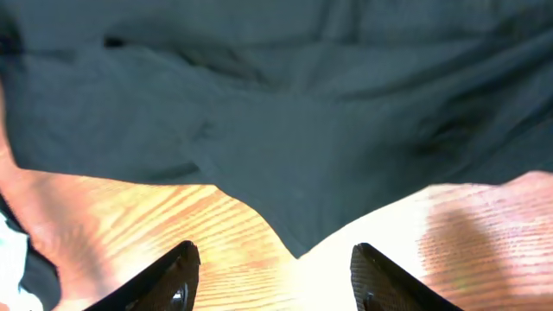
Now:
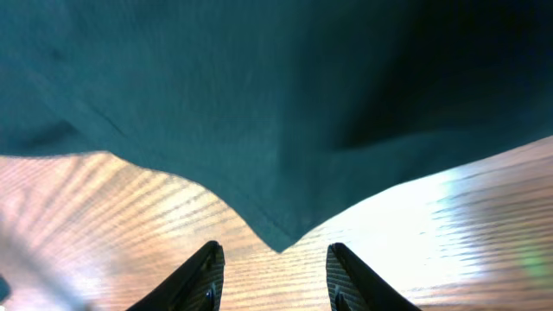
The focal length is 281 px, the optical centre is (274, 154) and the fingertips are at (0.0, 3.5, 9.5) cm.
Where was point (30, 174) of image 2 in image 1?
[138, 198]
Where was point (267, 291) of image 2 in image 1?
[285, 296]
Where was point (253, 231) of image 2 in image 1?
[282, 243]
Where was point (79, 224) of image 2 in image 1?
[156, 237]
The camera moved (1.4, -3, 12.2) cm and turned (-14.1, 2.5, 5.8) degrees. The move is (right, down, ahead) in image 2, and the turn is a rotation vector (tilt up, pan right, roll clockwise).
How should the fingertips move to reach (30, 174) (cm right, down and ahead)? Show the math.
In image 1: (138, 198)
Lens distortion: small
Corrected for the turn = (138, 198) rotated by (14.1, -2.5, -5.8) degrees = (126, 143)
Shift in x = 126 − 30 = 96 px
Pixels from centre = 126 − 274 = -148 px
Depth = (focal length × move right − pixels from centre × move ahead) ÷ shift = (281 × 1.4 − (-148) × 12.2) ÷ 96 = (393.4 − (-1805.6)) ÷ 96 = 2199 ÷ 96 = 22.9 cm
Right of the camera ≈ -20.1 cm
Down from the camera ≈ 1.7 cm
From the fingertips = (right, down, depth) − fingertips = (-20.1, 1.7, 22.9) − (0.0, 3.5, 9.5) = (-20.1, -1.8, 13.4) cm
If I closed now, would that point be between the fingertips? no
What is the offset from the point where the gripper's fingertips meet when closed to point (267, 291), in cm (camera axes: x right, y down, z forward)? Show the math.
In image 1: (285, 296)
Lens distortion: small
Corrected for the turn = (285, 296) rotated by (14.1, -2.5, -5.8) degrees = (282, 216)
Shift in y = 216 − 291 = -75 px
Pixels from centre = 216 − 154 = 62 px
Depth = (focal length × move down − pixels from centre × move ahead) ÷ shift = (281 × (-3) − 62 × 12.2) ÷ (-75) = (-843 − 756.4) ÷ (-75) = -1599.4 ÷ (-75) = 21.3 cm
Right of the camera = (x − centre x) × depth ÷ focal length = (267 − 274) × 21.3 ÷ 281 = -0.5 cm
Down from the camera = (y − centre y) × depth ÷ focal length = (291 − 154) × 21.3 ÷ 281 = 10.4 cm
From the fingertips = (right, down, depth) − fingertips = (-0.5, 10.4, 21.3) − (0.0, 3.5, 9.5) = (-0.5, 6.9, 11.8) cm
If I closed now, would that point be between the fingertips? no
